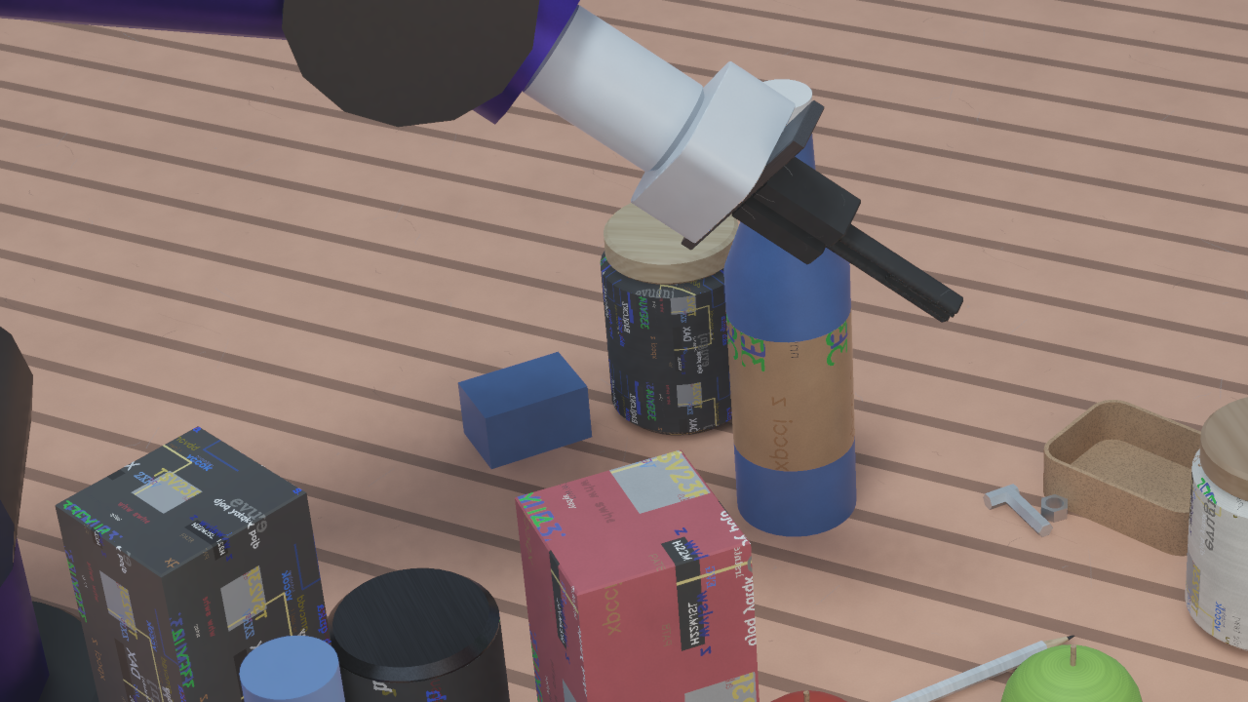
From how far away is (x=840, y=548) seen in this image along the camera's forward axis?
53.58 inches

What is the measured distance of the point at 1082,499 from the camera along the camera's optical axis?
1363 millimetres

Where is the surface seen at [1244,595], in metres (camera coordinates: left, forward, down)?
(-0.280, 1.252, 0.110)

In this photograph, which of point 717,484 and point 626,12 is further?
point 626,12

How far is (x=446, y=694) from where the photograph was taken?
1142mm

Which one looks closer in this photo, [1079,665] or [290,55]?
[1079,665]

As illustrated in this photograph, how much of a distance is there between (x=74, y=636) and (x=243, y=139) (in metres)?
0.537

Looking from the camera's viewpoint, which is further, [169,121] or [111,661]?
[169,121]

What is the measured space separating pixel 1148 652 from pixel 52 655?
50.5 centimetres

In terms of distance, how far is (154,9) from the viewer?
110.8cm

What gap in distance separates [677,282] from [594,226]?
24.7 cm

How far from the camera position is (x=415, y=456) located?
1.451 meters

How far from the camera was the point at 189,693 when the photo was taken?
107.7cm

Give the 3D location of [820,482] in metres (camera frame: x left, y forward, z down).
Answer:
(-0.096, 1.356, 0.064)

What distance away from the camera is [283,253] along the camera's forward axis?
163.3 cm

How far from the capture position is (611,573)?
1029 mm

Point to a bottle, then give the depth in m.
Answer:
(791, 377), 1.319 m

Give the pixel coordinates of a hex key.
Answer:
[1019,507]

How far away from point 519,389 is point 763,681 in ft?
0.780
